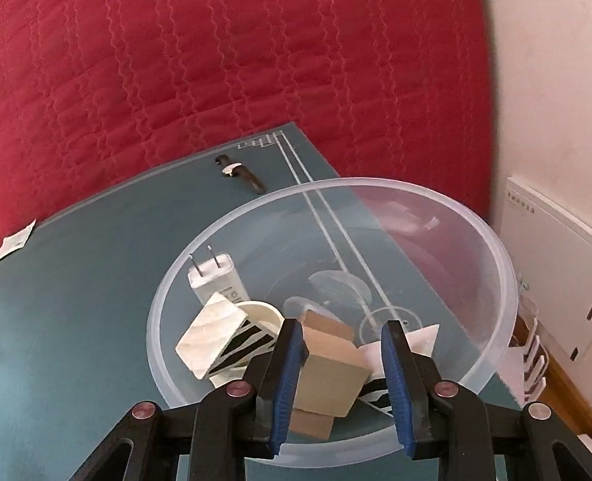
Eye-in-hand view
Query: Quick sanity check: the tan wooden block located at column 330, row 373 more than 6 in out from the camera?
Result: no
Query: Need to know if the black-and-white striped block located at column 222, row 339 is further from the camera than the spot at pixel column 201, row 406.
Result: yes
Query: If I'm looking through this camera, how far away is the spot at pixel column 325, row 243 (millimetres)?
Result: 260 mm or so.
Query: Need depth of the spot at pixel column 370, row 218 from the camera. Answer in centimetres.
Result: I'd estimate 26.3 cm.
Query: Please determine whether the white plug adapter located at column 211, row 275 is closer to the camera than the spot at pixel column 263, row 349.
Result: no
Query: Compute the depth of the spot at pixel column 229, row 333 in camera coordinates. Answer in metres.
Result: The depth is 0.147 m.
